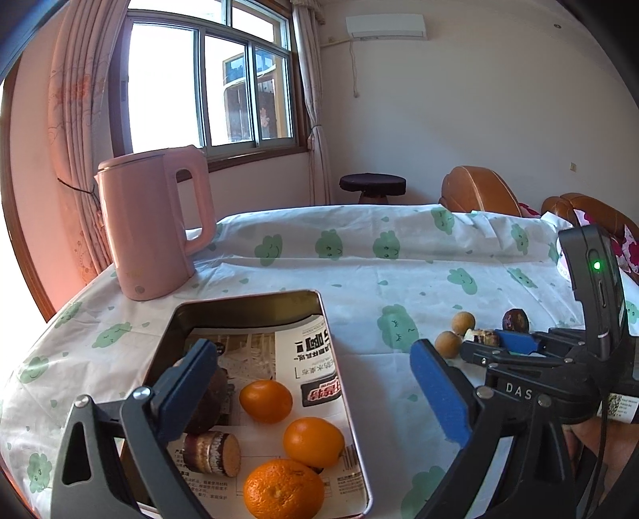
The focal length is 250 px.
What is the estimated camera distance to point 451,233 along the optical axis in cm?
36.4

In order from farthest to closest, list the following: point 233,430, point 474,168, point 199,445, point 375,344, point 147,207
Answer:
point 474,168 > point 147,207 > point 375,344 > point 233,430 > point 199,445

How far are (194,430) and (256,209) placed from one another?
1.66m

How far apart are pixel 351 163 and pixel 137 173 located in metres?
2.40

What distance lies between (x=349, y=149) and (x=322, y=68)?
0.98 meters

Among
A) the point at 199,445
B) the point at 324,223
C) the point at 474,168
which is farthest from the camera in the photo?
the point at 474,168

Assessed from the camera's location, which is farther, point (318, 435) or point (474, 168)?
point (474, 168)

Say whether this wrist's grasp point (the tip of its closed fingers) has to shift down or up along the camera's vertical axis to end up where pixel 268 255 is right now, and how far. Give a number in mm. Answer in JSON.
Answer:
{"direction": "up", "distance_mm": 63}

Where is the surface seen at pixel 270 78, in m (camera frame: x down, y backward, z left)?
(-1.688, -1.590, 0.367)

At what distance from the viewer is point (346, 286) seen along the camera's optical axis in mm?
311

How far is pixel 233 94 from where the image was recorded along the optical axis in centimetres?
131.2

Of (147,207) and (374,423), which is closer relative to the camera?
(374,423)

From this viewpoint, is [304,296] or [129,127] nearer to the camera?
[304,296]

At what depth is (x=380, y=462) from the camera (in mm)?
125

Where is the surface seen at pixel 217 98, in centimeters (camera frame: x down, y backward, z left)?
(-112.7, -118.8, 61.6)

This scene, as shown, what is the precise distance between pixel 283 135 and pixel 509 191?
187.9 cm

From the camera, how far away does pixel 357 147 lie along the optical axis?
2.23 m

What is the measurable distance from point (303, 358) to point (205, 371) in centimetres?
12.9

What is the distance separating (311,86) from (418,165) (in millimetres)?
1288

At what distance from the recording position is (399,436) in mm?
140

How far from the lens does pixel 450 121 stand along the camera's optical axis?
68.88 inches

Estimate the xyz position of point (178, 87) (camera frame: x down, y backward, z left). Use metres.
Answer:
(-1.026, -0.900, 0.742)

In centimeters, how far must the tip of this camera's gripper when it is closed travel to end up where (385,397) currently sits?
9.8

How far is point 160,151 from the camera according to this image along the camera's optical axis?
254 mm

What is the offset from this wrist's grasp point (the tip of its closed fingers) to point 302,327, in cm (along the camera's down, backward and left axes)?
(2.1, -11.4, 1.0)

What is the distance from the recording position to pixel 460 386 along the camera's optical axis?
68 mm

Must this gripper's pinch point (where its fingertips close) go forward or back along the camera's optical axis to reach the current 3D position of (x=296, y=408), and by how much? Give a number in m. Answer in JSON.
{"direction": "forward", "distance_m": 0.040}
